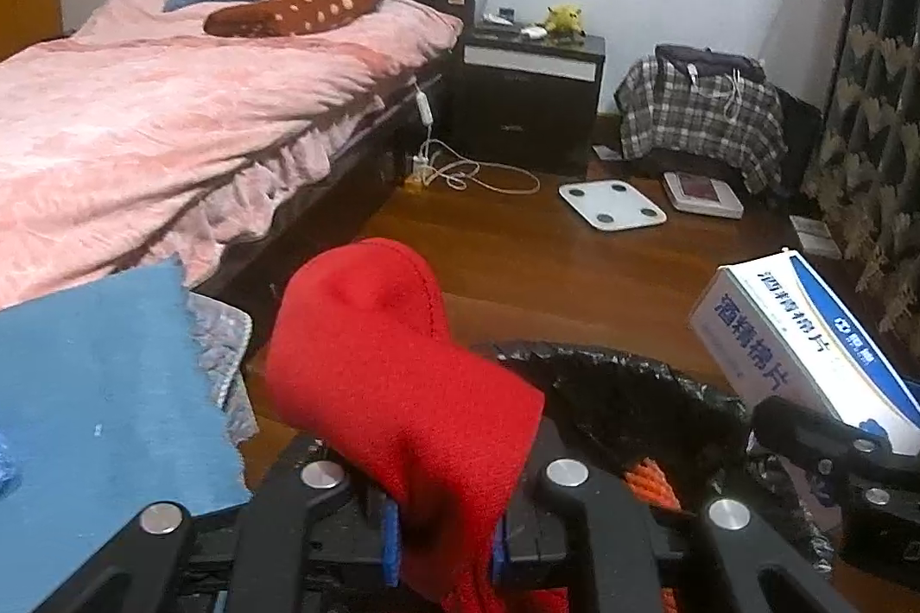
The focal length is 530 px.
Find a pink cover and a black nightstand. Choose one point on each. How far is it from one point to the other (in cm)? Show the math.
Pink cover: at (97, 132), depth ≈ 74.3 cm
Black nightstand: at (529, 89), depth ≈ 174.1 cm
Offset in the image plane ≈ 93.4 cm
Depth offset = 174.1 − 74.3 = 99.8 cm
Total distance = √(offset in the image plane² + depth offset²) = √(93.4² + 99.8²) = 136.7 cm
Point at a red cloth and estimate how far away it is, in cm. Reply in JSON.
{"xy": [399, 391], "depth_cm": 8.6}
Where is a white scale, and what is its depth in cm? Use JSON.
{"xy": [611, 205], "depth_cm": 166.4}
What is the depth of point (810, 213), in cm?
167.5
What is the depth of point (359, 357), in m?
0.092
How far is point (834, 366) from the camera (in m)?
0.143
